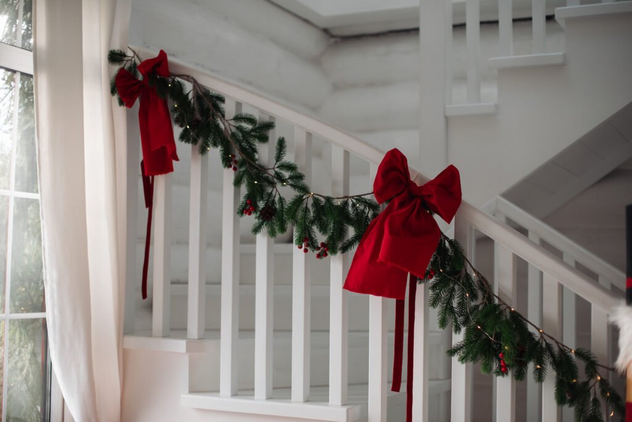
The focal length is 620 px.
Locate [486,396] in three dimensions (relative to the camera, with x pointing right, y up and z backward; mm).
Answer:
(935, -1014, -3371)

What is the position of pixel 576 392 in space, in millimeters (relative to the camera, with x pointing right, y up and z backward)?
(661, -459, -1563)

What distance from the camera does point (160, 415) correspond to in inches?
77.2

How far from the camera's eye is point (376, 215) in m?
1.78

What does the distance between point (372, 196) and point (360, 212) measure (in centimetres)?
131

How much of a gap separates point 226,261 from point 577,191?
2079 mm

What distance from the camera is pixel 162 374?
196cm

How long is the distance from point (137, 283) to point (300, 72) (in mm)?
1915

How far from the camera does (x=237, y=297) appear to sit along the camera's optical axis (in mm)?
1947

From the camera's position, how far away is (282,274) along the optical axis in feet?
8.79

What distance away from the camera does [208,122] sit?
197 centimetres

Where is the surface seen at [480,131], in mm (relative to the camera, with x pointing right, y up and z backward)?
(722, 349, -2701)

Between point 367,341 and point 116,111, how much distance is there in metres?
1.23

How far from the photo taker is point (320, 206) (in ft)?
5.82

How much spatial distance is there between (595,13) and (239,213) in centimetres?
168

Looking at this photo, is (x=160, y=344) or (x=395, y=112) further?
(x=395, y=112)

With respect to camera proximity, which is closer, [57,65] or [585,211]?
[57,65]

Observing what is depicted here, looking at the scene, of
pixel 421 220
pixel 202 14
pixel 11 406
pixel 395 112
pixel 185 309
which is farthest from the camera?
pixel 395 112

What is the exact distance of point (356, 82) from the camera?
414 cm

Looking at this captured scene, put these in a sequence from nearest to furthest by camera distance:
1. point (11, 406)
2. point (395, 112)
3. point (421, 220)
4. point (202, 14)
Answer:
point (421, 220)
point (11, 406)
point (202, 14)
point (395, 112)

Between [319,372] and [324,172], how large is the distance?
195cm

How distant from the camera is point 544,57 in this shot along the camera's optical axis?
8.35 ft
